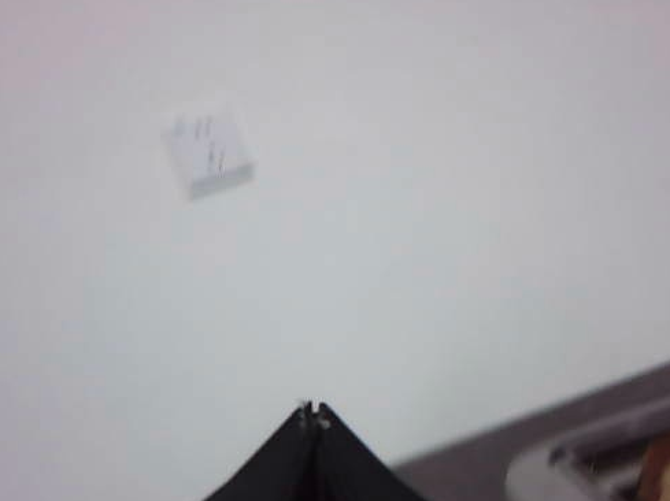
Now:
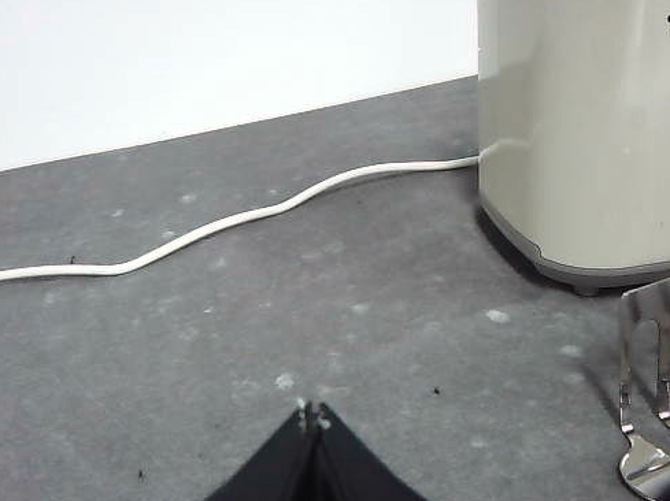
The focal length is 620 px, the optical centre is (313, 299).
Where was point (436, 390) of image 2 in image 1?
out of view
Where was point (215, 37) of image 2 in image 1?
hidden
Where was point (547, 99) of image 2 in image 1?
out of view
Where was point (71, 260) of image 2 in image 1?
out of view
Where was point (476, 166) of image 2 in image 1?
out of view
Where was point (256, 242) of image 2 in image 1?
out of view
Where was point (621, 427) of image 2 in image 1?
out of view
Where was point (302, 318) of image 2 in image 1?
out of view
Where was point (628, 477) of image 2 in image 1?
out of view
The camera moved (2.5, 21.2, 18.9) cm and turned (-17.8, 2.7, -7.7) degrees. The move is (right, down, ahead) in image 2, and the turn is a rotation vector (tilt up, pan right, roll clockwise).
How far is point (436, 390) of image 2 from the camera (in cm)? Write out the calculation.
Same point in image 1: out of view, so can't triangulate
Estimated depth ≈ 30.7 cm
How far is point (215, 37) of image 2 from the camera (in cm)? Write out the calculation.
Same point in image 1: hidden, so can't triangulate
Estimated depth ≈ 68.4 cm
